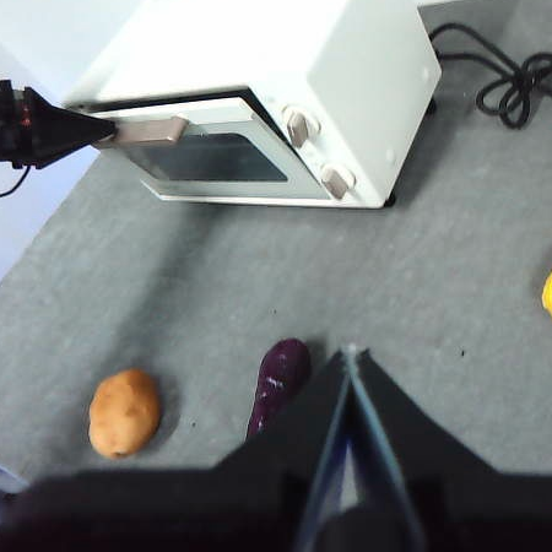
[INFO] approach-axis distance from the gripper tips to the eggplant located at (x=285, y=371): 12 in
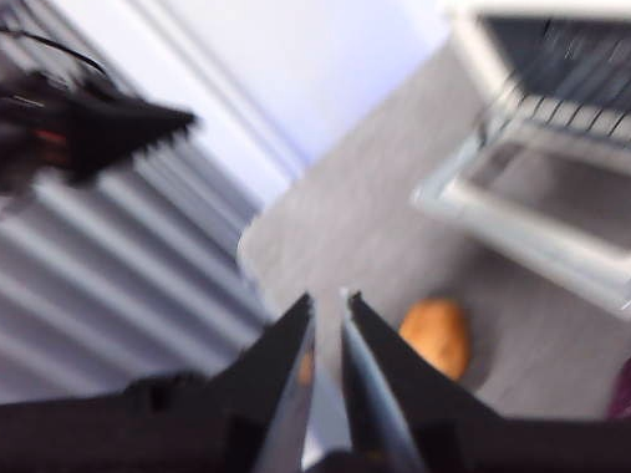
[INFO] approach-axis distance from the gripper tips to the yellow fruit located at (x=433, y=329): 12 in
